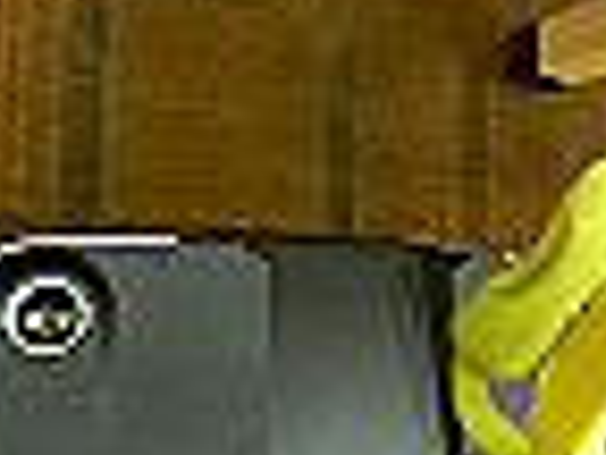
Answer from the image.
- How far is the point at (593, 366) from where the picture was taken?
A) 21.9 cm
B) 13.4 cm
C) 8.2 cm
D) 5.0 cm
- B) 13.4 cm
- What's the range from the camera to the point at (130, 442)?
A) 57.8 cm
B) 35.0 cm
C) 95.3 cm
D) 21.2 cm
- A) 57.8 cm
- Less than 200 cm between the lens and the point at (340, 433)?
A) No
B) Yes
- B) Yes
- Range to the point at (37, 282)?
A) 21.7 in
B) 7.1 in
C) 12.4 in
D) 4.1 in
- A) 21.7 in
